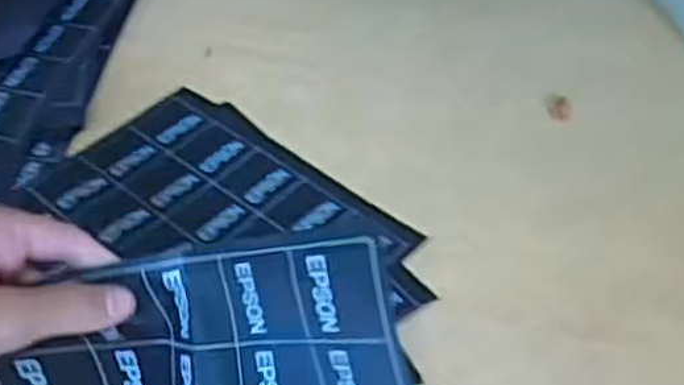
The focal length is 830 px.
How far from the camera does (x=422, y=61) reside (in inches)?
23.56

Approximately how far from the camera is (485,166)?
0.524m

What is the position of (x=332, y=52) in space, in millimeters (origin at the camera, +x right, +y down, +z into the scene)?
(-8, -99, 607)

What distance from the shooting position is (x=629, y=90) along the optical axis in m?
0.589

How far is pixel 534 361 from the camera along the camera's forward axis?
42.4 cm

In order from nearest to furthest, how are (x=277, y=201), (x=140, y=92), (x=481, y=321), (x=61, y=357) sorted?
(x=61, y=357) < (x=481, y=321) < (x=277, y=201) < (x=140, y=92)

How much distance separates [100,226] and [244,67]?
0.175m

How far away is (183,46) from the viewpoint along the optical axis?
60.9 cm

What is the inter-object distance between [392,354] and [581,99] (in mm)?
321

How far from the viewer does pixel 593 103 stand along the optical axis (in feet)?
1.897

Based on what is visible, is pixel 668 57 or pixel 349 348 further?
pixel 668 57

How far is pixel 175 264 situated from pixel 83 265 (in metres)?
0.041

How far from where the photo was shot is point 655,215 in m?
0.486

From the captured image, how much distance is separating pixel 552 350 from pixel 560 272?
0.049 metres

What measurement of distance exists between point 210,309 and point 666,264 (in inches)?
10.03

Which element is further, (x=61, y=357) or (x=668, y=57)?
(x=668, y=57)

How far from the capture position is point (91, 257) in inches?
13.99

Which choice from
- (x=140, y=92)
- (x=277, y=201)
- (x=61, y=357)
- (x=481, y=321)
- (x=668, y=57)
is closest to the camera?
(x=61, y=357)

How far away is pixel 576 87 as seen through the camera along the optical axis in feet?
1.924

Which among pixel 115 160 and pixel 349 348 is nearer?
pixel 349 348

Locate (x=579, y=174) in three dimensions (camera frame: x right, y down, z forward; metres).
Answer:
(0.144, -0.010, 0.521)

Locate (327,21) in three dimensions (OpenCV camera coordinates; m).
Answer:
(-0.012, -0.127, 0.637)

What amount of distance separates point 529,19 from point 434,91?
112 mm
